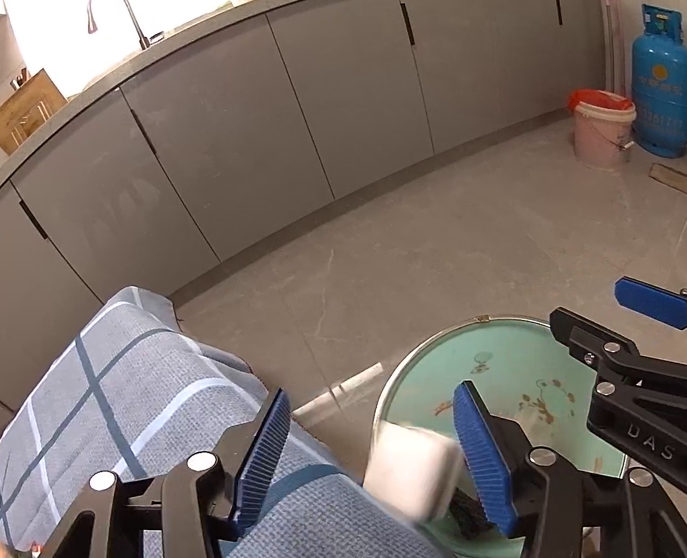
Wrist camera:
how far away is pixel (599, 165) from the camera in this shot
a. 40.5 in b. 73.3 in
a. 40.5 in
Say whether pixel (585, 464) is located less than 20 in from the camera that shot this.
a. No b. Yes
b. Yes
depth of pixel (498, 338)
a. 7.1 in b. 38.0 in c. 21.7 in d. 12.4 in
d. 12.4 in
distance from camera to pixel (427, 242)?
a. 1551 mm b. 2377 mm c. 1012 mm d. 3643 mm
c. 1012 mm
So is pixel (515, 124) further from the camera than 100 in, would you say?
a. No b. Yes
a. No
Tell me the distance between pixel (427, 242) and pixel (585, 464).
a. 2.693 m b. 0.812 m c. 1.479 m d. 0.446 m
b. 0.812 m
